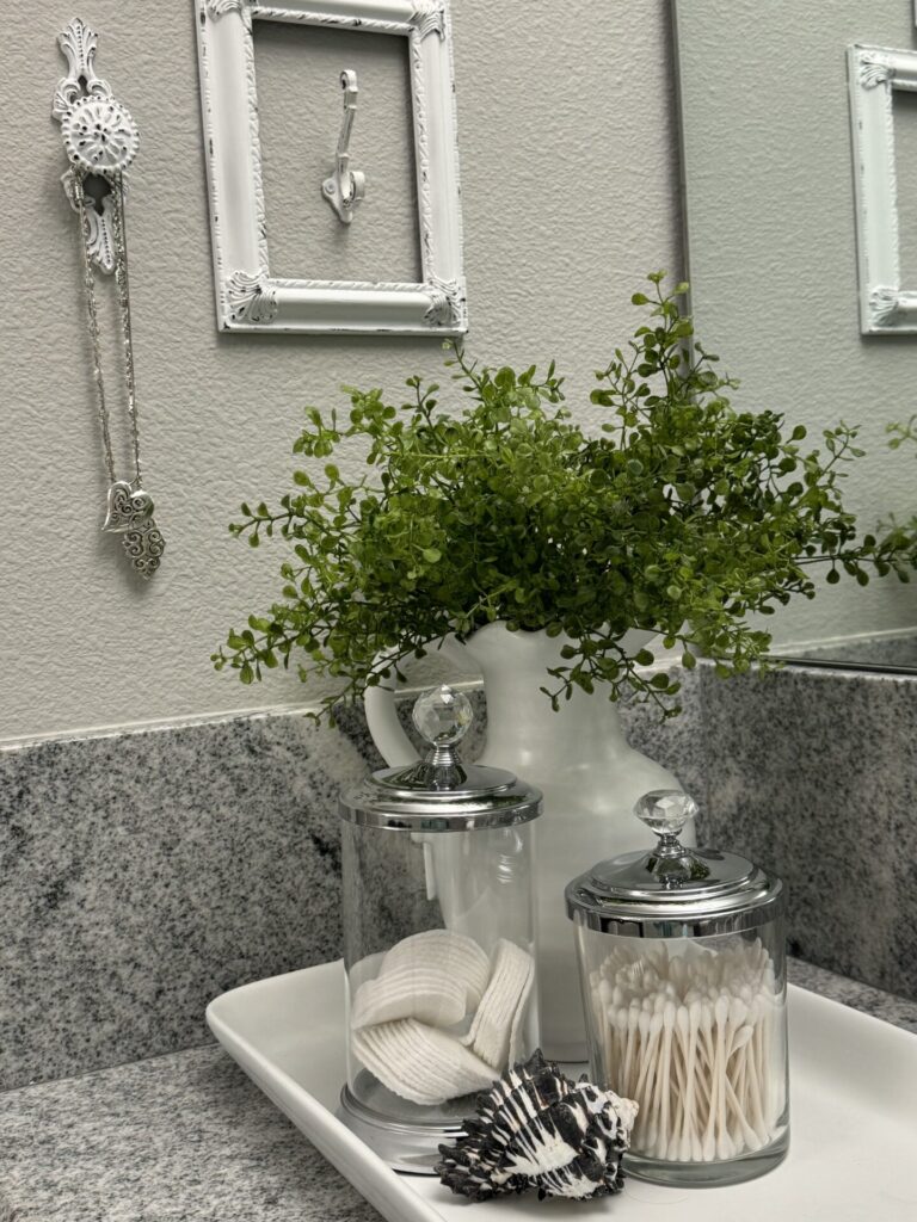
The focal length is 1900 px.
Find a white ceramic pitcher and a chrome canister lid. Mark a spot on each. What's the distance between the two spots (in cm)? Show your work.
White ceramic pitcher: pixel (566, 783), depth ≈ 100.5 cm
Chrome canister lid: pixel (674, 884), depth ≈ 87.6 cm
Offset in the image plane ≈ 5.5 cm
Depth offset = 100.5 - 87.6 = 12.9 cm
Straight-line distance = √(offset in the image plane² + depth offset²) = √(5.5² + 12.9²) = 14.0 cm
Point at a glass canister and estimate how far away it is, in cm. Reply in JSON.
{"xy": [435, 939], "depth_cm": 93.4}
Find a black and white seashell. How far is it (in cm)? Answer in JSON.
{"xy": [541, 1136], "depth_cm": 83.9}
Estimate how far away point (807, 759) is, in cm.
115.8
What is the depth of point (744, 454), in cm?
101.0
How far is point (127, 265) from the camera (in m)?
1.075
